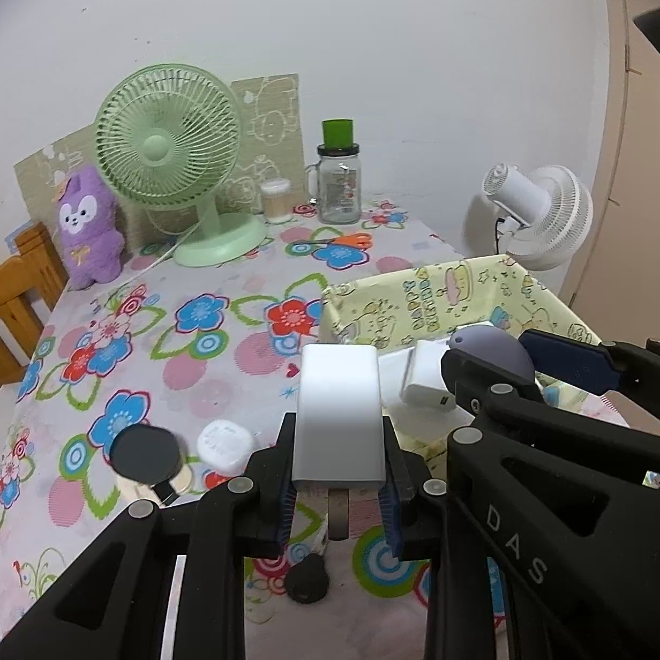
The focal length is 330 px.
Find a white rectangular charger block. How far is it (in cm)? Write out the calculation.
Position in the image: (336, 419)
Edge pixels: (297, 416), (382, 416)
Size in pixels = 382 - 297 = 85 px
True size ~ 2.4 cm
Depth = focal length * true size / size in pixels = 330 * 2.4 / 85 = 9.3 cm
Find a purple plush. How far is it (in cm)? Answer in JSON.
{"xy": [86, 225], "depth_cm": 42.3}
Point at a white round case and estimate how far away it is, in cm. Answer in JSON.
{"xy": [225, 439], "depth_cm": 24.9}
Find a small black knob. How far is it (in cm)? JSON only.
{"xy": [306, 585], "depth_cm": 17.7}
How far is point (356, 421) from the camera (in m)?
0.09
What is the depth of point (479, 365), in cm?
10.9
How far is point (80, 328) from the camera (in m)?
0.40
